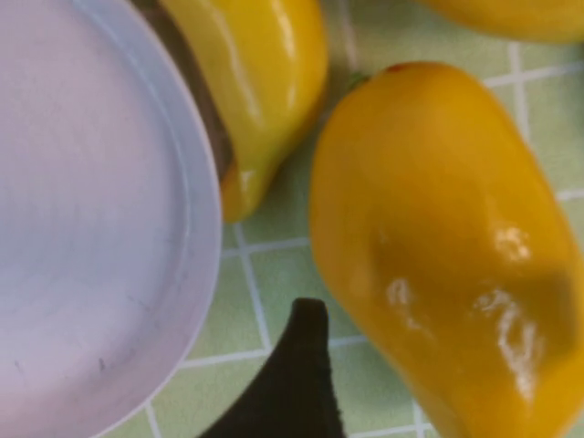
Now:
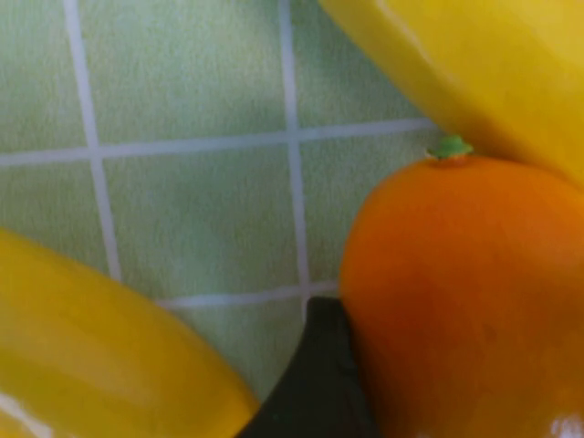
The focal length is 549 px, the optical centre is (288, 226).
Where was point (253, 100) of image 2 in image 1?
out of view
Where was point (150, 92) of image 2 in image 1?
out of view
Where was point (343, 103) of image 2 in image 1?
out of view
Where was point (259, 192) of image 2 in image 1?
out of view
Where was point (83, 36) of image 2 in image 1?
out of view
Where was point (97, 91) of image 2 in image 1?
out of view
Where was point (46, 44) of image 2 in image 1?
out of view
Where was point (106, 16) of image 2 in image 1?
out of view
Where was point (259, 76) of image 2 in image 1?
out of view
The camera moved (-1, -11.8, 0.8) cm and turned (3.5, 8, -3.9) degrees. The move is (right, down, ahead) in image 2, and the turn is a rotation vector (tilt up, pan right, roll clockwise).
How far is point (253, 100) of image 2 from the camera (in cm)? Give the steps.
Match in image 1: out of view, so can't triangulate
Estimated depth ≈ 13.4 cm
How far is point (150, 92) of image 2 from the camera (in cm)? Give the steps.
Match in image 1: out of view, so can't triangulate
Estimated depth ≈ 13.2 cm
